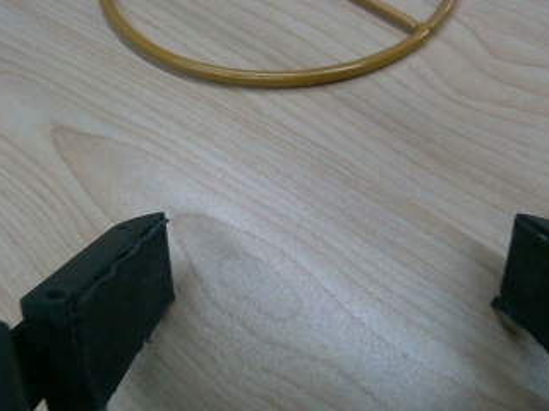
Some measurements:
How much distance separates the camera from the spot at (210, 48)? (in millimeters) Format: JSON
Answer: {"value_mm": 142}
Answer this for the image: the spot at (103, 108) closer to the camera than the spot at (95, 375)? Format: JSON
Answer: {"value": false}
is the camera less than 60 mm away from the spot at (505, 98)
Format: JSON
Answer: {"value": false}
